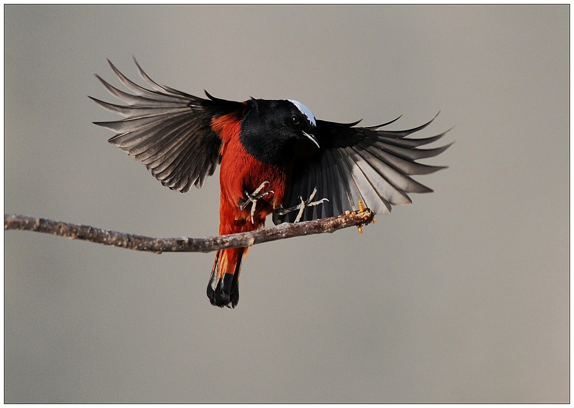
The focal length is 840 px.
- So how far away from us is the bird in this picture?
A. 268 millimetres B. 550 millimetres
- B
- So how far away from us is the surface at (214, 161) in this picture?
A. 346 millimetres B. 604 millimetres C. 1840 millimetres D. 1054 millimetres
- B
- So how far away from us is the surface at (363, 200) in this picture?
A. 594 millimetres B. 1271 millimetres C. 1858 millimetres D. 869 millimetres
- A
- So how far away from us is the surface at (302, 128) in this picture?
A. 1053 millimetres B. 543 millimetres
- B
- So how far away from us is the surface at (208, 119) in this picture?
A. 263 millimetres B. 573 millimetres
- B
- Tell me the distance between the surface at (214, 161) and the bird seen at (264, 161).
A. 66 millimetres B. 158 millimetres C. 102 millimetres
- A
